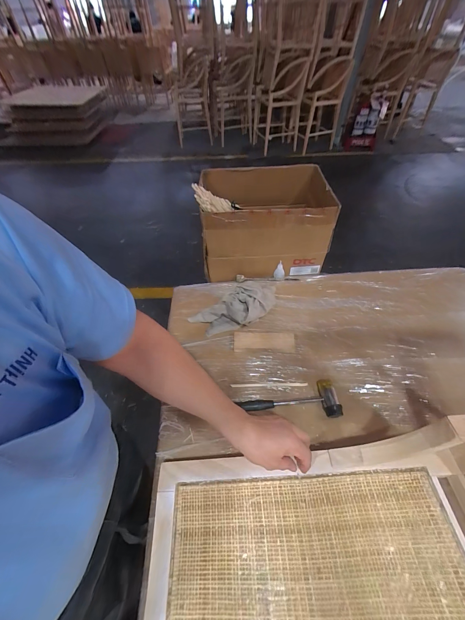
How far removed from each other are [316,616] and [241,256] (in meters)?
0.749

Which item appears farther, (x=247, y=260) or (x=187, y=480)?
(x=247, y=260)

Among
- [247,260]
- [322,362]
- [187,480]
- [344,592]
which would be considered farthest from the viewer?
[247,260]

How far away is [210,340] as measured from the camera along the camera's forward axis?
71.4 cm

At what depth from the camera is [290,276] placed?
86.4cm

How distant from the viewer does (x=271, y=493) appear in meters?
0.453

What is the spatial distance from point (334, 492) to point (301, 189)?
34.90 inches

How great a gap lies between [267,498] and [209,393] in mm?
229

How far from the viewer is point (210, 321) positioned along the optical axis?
0.744 metres

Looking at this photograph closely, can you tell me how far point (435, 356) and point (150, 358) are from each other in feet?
2.299

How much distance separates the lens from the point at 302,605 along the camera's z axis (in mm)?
365

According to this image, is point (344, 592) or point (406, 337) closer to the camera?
point (344, 592)

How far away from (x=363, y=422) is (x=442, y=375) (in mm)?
243

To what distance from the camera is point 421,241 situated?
82.08 inches

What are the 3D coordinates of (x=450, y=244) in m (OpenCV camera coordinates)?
(1.723, -0.521, 1.997)

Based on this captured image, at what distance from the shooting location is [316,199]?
925 mm

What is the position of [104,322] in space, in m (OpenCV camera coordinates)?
(-0.147, 0.014, 0.288)

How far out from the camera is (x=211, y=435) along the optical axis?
0.560 meters

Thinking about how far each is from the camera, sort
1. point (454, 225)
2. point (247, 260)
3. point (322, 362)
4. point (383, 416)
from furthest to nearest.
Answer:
point (454, 225)
point (247, 260)
point (322, 362)
point (383, 416)

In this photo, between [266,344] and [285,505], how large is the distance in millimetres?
339

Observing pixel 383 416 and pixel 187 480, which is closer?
pixel 187 480

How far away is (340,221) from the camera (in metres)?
2.384

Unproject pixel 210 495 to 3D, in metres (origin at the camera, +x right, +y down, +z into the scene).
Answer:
(-0.041, 0.345, 0.469)
